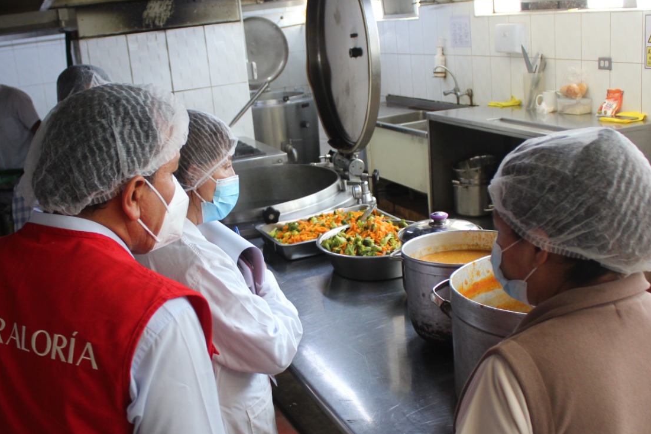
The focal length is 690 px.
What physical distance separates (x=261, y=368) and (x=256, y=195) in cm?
192

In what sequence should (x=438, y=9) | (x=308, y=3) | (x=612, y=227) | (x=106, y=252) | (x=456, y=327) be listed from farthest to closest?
(x=438, y=9), (x=308, y=3), (x=456, y=327), (x=106, y=252), (x=612, y=227)

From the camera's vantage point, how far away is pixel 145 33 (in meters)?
4.10

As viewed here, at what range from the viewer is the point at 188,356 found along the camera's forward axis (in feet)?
3.49

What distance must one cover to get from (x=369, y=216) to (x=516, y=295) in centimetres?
161

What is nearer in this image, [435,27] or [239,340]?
[239,340]

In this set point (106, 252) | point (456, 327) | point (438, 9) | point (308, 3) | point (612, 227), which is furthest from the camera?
point (438, 9)

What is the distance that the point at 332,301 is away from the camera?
2.28 metres

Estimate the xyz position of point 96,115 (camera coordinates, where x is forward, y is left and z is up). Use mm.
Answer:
(1174, 395, 174)

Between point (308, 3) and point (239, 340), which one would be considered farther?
point (308, 3)

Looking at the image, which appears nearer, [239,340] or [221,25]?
[239,340]

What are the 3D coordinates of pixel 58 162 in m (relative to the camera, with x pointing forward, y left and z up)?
(1.15, 0.45, 0.09)

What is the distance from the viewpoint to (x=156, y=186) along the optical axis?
127cm

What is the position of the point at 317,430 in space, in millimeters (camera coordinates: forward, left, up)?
(2617, 33, -822)

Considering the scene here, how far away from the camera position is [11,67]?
24.6ft

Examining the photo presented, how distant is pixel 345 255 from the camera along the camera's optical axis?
7.84 feet

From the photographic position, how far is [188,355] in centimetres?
106

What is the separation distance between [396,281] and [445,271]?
638 mm

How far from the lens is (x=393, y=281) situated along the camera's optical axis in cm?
240

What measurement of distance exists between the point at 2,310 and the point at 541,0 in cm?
488

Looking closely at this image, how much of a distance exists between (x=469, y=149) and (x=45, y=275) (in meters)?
4.77

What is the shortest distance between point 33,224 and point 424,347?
1120 mm

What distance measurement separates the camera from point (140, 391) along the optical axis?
1.04 m
